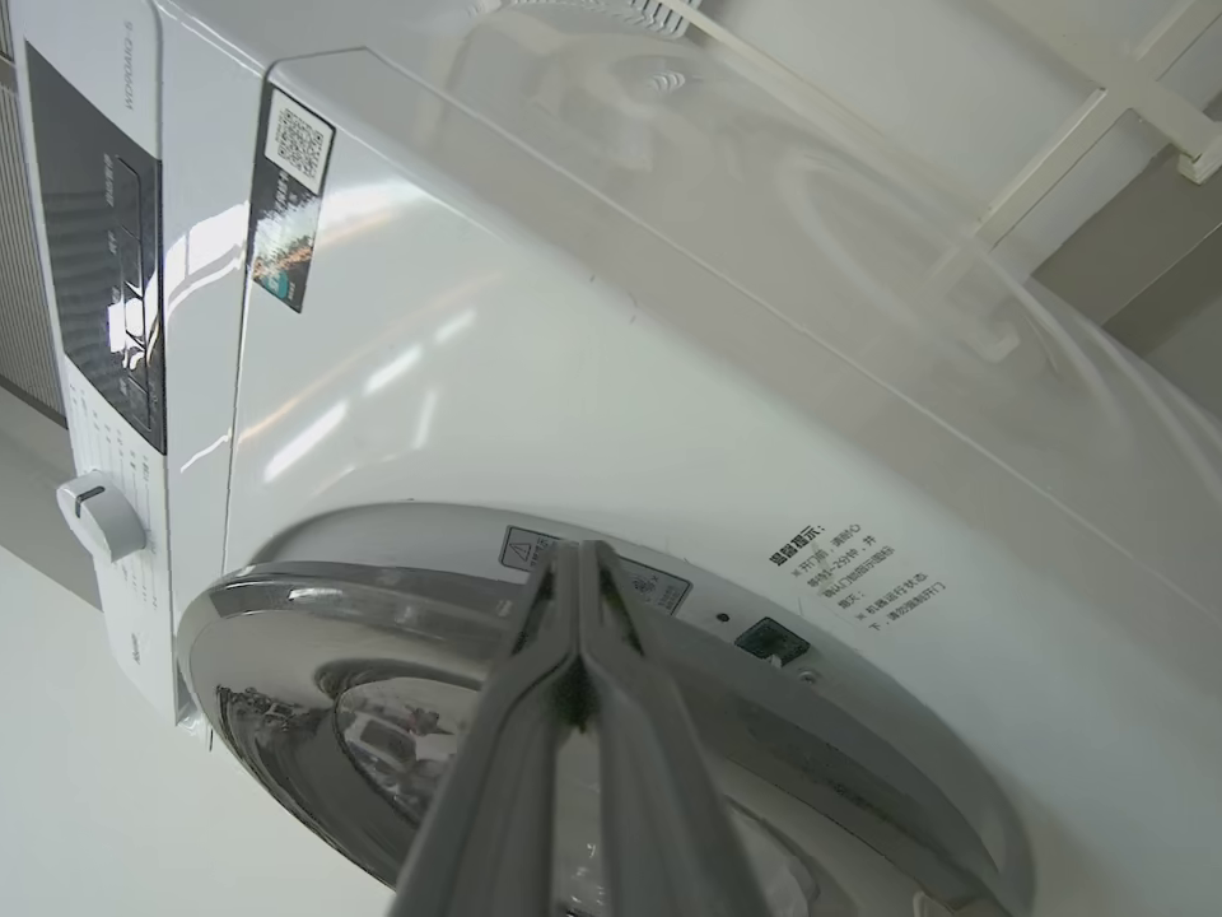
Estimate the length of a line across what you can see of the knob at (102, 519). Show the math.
Actual size ~ 5.2 cm
Edges: (80, 474), (122, 558)
Apparent size = sqrt((122 - 80)**2 + (558 - 474)**2) = 94 px
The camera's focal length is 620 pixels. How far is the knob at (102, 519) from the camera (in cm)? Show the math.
Depth = focal length * actual size / apparent size = 620 * 5.2 / 94 = 34.3 cm
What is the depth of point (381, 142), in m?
0.166
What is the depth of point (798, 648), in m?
0.201
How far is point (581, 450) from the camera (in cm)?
19.3
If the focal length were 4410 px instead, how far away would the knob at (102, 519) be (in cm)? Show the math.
Depth = focal length * actual size / apparent size = 4410 * 5.2 / 94 = 244.0 cm
